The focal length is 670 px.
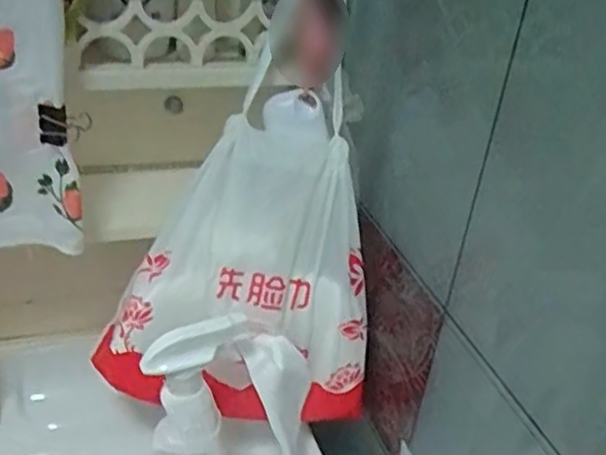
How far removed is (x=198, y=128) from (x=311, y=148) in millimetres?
197

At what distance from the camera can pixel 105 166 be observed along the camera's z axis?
72.6 centimetres

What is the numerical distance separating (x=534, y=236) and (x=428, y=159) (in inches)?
6.44

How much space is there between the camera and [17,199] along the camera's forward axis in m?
0.575

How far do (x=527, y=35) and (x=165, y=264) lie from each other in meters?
0.436

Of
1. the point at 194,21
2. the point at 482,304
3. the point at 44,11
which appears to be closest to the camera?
the point at 44,11

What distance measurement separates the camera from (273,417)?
63.5 cm

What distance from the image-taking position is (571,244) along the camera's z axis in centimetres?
74.8

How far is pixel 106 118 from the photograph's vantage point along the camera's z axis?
0.639 m

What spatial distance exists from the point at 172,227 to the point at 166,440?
18.8 cm

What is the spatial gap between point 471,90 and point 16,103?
0.419 m

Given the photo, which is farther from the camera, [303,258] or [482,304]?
[482,304]

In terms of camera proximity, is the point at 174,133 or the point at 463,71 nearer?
the point at 463,71

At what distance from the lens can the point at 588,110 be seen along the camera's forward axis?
729 mm

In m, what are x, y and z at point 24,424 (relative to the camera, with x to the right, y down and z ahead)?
(-0.321, 0.227, 0.776)

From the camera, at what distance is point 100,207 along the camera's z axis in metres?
0.680

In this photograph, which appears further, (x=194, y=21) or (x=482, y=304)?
(x=482, y=304)

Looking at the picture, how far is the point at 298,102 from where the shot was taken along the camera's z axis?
62.7 cm

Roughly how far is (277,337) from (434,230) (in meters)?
0.191

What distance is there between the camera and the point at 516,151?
698mm

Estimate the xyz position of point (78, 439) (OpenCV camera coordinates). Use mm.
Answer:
(-259, 245, 778)

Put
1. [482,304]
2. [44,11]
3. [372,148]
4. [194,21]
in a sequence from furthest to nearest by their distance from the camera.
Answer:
[482,304]
[372,148]
[194,21]
[44,11]

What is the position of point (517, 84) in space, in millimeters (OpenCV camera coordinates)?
(219, -146, 688)
